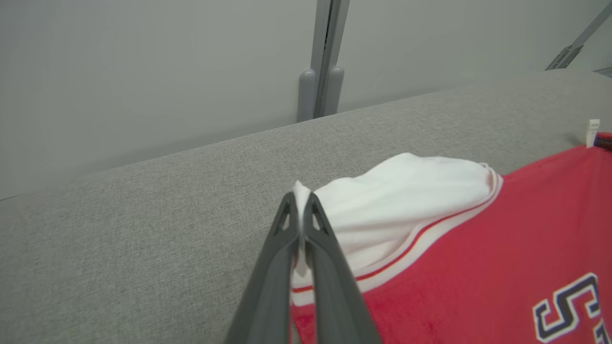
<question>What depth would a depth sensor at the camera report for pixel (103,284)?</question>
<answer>~5.8 inches</answer>
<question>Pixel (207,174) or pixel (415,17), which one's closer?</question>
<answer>pixel (207,174)</answer>
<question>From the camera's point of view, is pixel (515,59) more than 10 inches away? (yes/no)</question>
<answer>yes</answer>
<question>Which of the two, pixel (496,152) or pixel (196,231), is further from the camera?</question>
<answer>pixel (496,152)</answer>
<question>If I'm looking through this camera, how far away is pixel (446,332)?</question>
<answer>~5.3 inches</answer>
